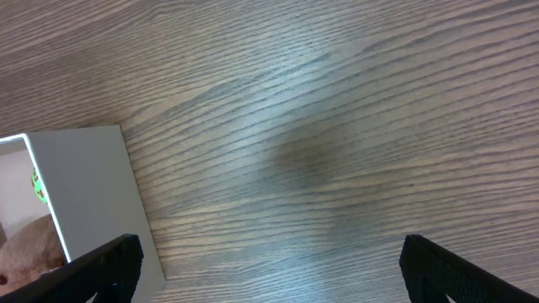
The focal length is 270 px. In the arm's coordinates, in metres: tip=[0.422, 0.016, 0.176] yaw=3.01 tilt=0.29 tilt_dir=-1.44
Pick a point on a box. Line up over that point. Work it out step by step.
Box: at (77, 156)
Where the gripper would land: (282, 158)
Gap right in the picture ≈ -0.169 m
Gap up in the picture ≈ 0.010 m
Picture right, in the arm's axes = (cos(yaw), sin(yaw)) = (cos(3.01), sin(3.01)) = (-0.991, 0.131)
Picture up, in the arm's axes = (-sin(yaw), cos(yaw)) = (-0.131, -0.991)
Move = gap right × picture right + gap up × picture up = -0.169 × (-0.991, 0.131) + 0.010 × (-0.131, -0.991) = (0.166, -0.032) m
New position = tip + move = (0.422, 0.016) + (0.166, -0.032) = (0.588, -0.016) m
Distance to move = √(0.166² + (-0.032)²) = 0.169 m
Already lined up (within 0.02 m)? 0.169 ≥ 0.02, so no
